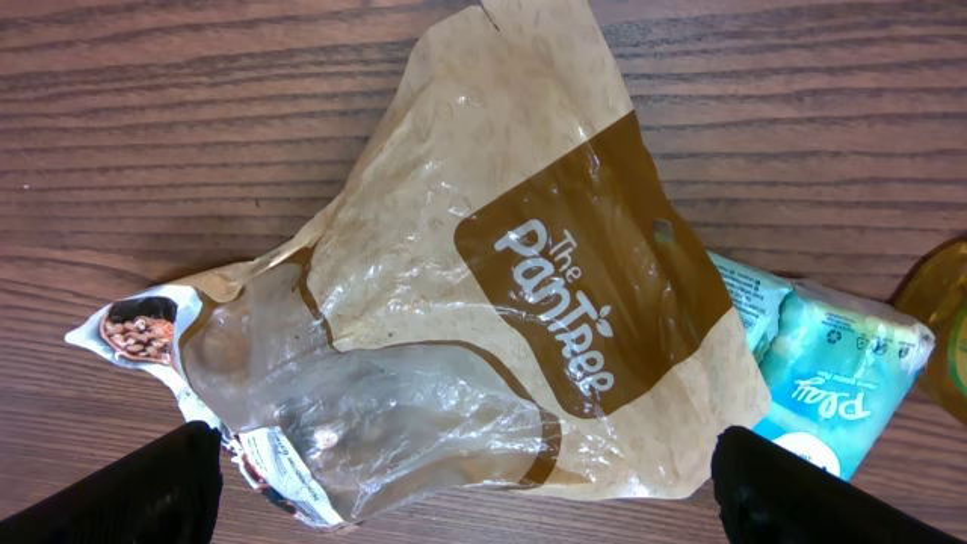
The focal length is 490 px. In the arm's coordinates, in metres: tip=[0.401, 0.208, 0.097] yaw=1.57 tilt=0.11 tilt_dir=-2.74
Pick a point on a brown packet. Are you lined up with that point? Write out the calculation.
Brown packet: pixel (481, 337)
Where the gripper would land: (486, 340)
Offset right in the image ≈ -0.002 m
Offset up in the image ≈ 0.001 m
Image right, in the arm's axes = (cos(yaw), sin(yaw)) = (cos(1.57), sin(1.57)) = (0.001, 1.000)
Image up, in the arm's axes = (-sin(yaw), cos(yaw)) = (-1.000, 0.001)
Move = offset right × image right + offset up × image up = -0.002 × (0.001, 1.000) + 0.001 × (-1.000, 0.001) = (-0.001, -0.002) m
Goal = tip + move = (0.401, 0.208) + (-0.001, -0.002) = (0.400, 0.206) m
Length of the move = √((-0.001)² + (-0.002)²) = 0.002 m
Lined up (within 0.02 m)? 0.002 < 0.02, so yes
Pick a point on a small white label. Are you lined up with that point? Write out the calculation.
Small white label: pixel (274, 458)
Where the gripper would land: (486, 340)
Offset right in the image ≈ -0.082 m
Offset up in the image ≈ -0.065 m
Image right, in the arm's axes = (cos(yaw), sin(yaw)) = (cos(1.57), sin(1.57)) = (0.001, 1.000)
Image up, in the arm's axes = (-sin(yaw), cos(yaw)) = (-1.000, 0.001)
Move = offset right × image right + offset up × image up = -0.082 × (0.001, 1.000) + (-0.065) × (-1.000, 0.001) = (0.065, -0.082) m
Goal = tip + move = (0.401, 0.208) + (0.065, -0.082) = (0.466, 0.126) m
Length of the move = √(0.065² + (-0.082)²) = 0.105 m
Lined up (within 0.02 m)? 0.105 ≥ 0.02, so no
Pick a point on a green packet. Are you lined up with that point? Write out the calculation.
Green packet: pixel (840, 349)
Where the gripper would land: (486, 340)
Offset right in the image ≈ 0.116 m
Offset up in the image ≈ -0.012 m
Image right, in the arm's axes = (cos(yaw), sin(yaw)) = (cos(1.57), sin(1.57)) = (0.001, 1.000)
Image up, in the arm's axes = (-sin(yaw), cos(yaw)) = (-1.000, 0.001)
Move = offset right × image right + offset up × image up = 0.116 × (0.001, 1.000) + (-0.012) × (-1.000, 0.001) = (0.012, 0.116) m
Goal = tip + move = (0.401, 0.208) + (0.012, 0.116) = (0.413, 0.324) m
Length of the move = √(0.012² + 0.116²) = 0.117 m
Lined up (within 0.02 m)? 0.117 ≥ 0.02, so no
